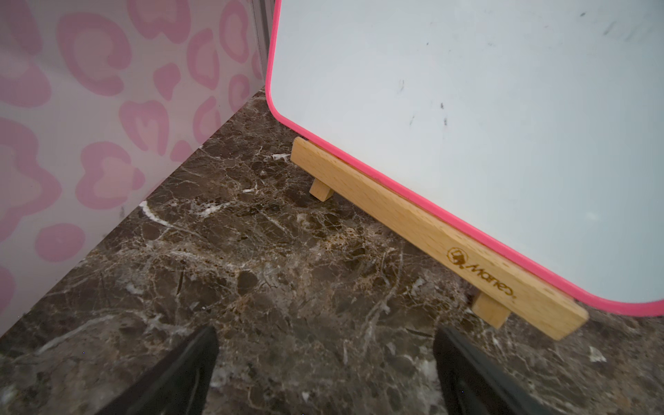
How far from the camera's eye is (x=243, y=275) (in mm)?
179

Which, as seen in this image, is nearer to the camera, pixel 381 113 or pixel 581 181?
pixel 581 181

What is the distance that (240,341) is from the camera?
152mm

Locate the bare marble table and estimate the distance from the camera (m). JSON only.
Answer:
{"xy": [251, 269], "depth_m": 0.182}

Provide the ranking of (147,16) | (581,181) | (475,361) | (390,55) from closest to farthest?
(475,361) → (581,181) → (390,55) → (147,16)

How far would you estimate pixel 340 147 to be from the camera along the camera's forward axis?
0.525 ft

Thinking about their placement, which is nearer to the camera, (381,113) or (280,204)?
(381,113)

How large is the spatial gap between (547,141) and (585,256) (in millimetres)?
50

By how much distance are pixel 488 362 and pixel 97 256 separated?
0.860ft

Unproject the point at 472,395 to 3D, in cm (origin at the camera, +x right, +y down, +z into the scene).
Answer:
(5.0, 5.9, 7.7)

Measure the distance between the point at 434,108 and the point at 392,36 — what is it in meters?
0.042

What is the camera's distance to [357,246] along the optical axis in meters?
0.194

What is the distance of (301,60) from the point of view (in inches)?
6.29

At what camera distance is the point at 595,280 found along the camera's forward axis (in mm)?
100

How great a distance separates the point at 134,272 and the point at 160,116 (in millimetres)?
178

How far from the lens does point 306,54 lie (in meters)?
0.156

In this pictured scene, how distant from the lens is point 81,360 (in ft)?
0.474

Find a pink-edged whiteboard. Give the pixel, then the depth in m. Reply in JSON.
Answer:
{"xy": [467, 126], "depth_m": 0.114}

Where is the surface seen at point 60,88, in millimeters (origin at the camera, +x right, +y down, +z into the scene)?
(-218, -93, 192)

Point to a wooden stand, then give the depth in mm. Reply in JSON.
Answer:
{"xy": [431, 233], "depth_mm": 135}
